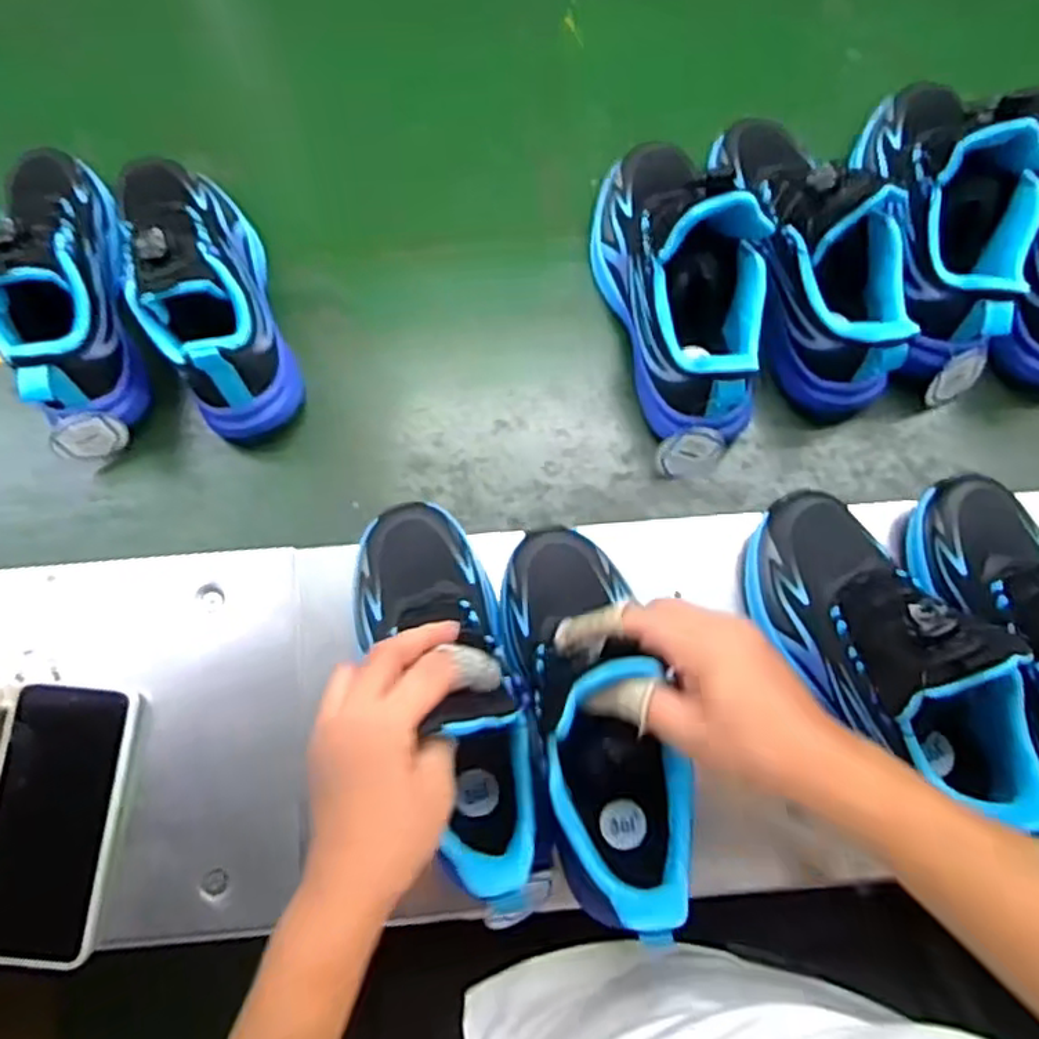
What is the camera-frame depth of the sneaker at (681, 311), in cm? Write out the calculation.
Edge pixels: (689, 156), (660, 441)
Actual size across the line of sight ≈ 19.5 cm
Size in pixels = √((689 - 660)² + (441 - 156)²) = 286 px
Focal length ≈ 820 px
Distance from the camera = focal length · actual size / size in pixels = 820 · 19.5 / 286 = 55.9 cm
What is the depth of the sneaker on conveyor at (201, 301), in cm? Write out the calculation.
Edge pixels: (161, 159), (246, 444)
Actual size across the line of sight ≈ 21.0 cm
Size in pixels = √((246 - 161)² + (444 - 159)²) = 297 px
Distance from the camera = focal length · actual size / size in pixels = 820 · 21.0 / 297 = 58.0 cm
